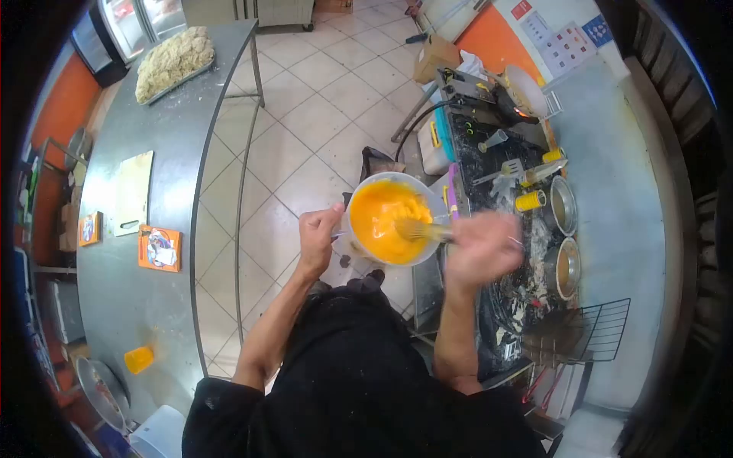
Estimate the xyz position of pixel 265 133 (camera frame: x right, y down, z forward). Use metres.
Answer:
(-0.738, -0.650, 1.372)

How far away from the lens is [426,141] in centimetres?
138.7

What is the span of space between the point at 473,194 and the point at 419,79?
1603 mm

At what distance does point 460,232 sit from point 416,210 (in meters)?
0.145

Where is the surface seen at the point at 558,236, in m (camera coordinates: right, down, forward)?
(0.965, 0.032, 0.956)

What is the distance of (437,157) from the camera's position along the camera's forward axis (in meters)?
1.317

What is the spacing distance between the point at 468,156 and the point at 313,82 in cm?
133.6

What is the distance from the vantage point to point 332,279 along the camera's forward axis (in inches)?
59.11

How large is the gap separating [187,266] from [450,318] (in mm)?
720

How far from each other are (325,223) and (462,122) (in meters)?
0.847

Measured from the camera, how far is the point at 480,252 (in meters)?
0.240

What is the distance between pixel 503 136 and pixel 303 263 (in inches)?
33.85

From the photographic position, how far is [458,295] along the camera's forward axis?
0.278 m

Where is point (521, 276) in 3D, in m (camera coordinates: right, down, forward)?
(0.637, 0.201, 0.867)

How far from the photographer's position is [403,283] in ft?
4.935

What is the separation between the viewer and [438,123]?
3.895ft

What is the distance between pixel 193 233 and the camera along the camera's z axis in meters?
0.587

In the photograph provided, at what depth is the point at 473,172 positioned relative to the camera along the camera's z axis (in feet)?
2.812
